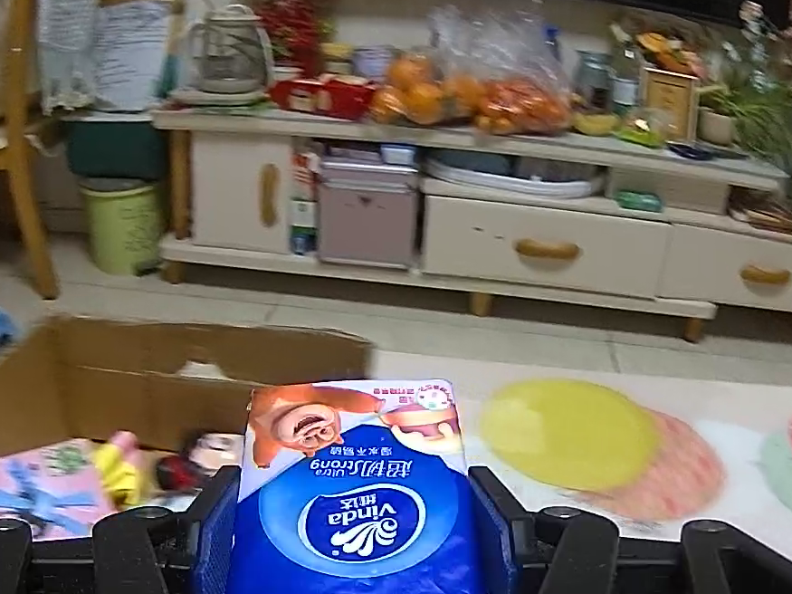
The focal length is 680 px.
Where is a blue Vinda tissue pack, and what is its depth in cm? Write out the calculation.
Pixel: (355, 548)
Edge pixels: (236, 526), (473, 523)
Apparent size = √((473 - 236)² + (526 - 523)²) = 237 px
Real size ≈ 4.6 cm
Distance from the camera = focal length × real size / apparent size = 680 × 4.6 / 237 = 13.2 cm
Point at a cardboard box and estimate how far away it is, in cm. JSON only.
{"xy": [83, 377], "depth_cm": 37.0}
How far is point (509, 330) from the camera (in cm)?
149.2
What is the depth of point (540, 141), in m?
1.330
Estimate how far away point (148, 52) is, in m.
1.563
